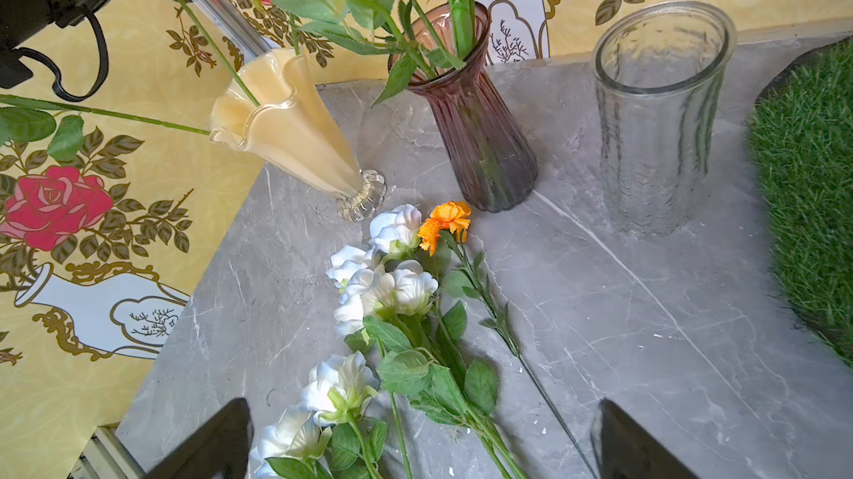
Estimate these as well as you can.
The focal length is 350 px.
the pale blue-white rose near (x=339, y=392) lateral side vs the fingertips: left
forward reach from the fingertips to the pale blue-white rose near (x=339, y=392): 21 cm
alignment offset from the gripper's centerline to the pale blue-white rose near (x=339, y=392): 9 cm left and 25 cm down
